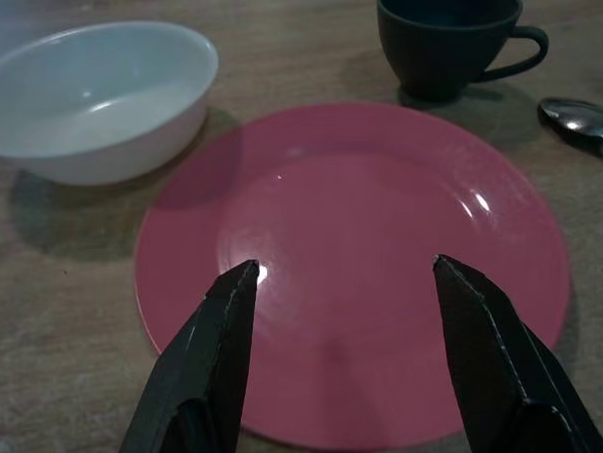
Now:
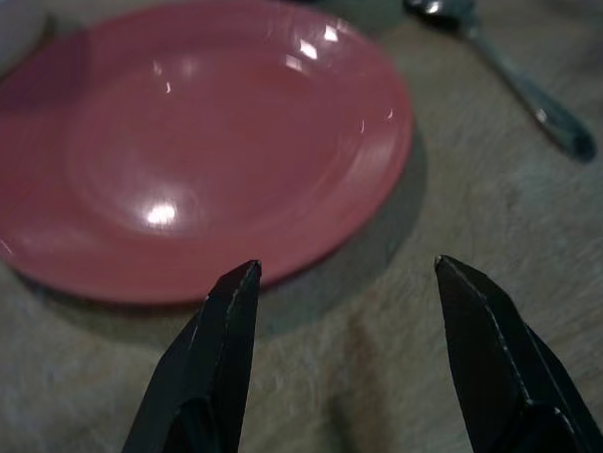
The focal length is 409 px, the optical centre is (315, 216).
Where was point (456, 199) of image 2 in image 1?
out of view
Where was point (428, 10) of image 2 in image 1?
[569, 125]
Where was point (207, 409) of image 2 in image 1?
on the gripper
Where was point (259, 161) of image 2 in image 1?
[398, 280]
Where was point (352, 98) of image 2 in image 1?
[493, 221]
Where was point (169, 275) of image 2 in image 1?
[317, 402]
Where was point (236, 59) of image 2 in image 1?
[373, 164]
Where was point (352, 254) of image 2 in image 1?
hidden
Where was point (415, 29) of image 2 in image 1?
[553, 142]
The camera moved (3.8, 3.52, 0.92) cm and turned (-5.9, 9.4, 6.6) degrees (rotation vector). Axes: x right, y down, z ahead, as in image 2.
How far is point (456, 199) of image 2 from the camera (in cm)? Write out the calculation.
In image 1: out of view, so can't triangulate
Depth ≈ 19.6 cm
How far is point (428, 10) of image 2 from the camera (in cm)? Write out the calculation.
In image 1: (569, 125)
Lens distortion: small
With the camera's turn undone = (569, 125) rotated by (5.9, -9.4, -6.6) degrees = (477, 65)
Shift in y = 65 - 10 = 55 px
Pixels from centre = 65 - 216 = -151 px
Depth = (focal length · move down - pixels from centre · move ahead) / shift = (409 · 3.52 - (-151) · 0.92) / 55 = (1439.68 - (-138.92)) / 55 = 1578.6 / 55 = 28.7 cm
